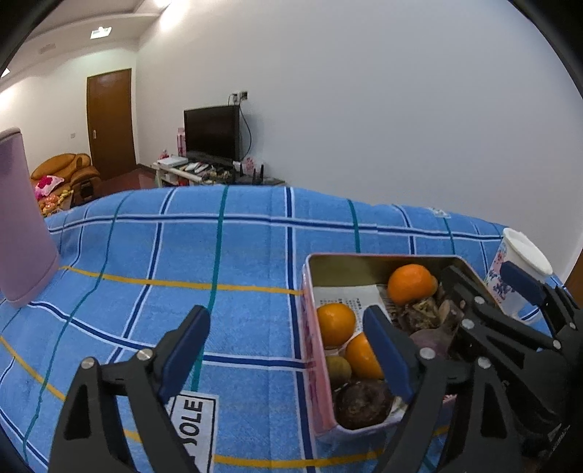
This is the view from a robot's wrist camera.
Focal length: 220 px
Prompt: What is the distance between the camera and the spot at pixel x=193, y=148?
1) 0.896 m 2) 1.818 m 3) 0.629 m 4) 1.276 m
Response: 2

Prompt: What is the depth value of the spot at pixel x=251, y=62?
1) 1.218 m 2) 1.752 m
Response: 1

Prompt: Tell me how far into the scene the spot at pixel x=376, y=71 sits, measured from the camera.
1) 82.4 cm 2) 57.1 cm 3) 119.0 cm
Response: 1

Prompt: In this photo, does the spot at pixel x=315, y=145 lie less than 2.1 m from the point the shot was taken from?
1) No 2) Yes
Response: 2

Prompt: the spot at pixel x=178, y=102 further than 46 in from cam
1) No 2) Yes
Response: 2

